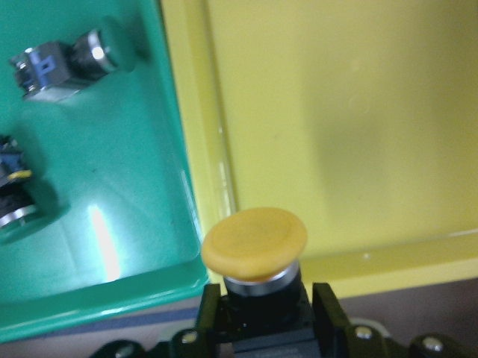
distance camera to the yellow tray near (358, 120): 0.27 meters
